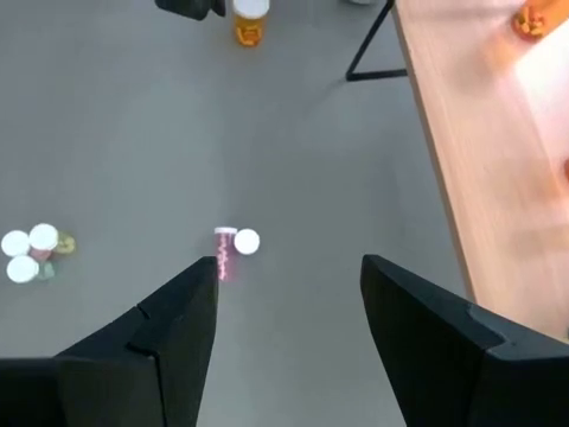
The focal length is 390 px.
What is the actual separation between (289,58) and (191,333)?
51.1 cm

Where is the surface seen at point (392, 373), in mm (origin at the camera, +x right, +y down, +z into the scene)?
(25, 37, 91)

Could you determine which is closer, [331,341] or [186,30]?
[331,341]

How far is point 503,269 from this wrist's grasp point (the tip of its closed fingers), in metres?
0.295

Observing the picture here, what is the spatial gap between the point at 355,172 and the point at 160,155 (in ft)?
0.808

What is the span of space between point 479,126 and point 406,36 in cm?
11.3

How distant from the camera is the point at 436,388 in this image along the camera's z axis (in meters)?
0.074

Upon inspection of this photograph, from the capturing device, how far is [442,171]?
0.355 meters

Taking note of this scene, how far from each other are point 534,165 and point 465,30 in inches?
5.92

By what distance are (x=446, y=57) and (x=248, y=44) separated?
258 millimetres

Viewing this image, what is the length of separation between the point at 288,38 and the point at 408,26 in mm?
198

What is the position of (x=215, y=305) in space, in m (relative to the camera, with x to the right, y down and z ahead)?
(-0.017, 0.023, 0.096)

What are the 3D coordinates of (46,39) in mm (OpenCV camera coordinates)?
(-315, -230, 488)

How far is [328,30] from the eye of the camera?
0.547 meters

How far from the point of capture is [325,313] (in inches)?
17.86

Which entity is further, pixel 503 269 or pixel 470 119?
pixel 470 119

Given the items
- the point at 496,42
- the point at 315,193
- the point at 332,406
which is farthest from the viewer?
the point at 315,193

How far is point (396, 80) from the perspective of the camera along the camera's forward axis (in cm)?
54.3

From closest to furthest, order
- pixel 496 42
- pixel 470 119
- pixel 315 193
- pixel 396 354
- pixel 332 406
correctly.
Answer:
pixel 396 354
pixel 470 119
pixel 496 42
pixel 332 406
pixel 315 193

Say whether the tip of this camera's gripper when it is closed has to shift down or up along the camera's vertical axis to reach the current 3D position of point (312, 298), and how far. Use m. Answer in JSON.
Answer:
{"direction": "down", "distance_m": 0.081}

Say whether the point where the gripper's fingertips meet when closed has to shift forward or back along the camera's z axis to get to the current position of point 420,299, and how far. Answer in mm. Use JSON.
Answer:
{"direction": "back", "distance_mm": 30}

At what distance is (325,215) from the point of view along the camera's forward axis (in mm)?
482

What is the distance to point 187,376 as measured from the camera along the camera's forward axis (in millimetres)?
73

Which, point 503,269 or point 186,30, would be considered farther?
point 186,30

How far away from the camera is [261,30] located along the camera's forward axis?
0.513 meters

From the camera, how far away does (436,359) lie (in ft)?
0.242

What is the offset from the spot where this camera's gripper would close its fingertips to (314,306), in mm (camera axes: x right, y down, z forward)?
(31, 90, 344)
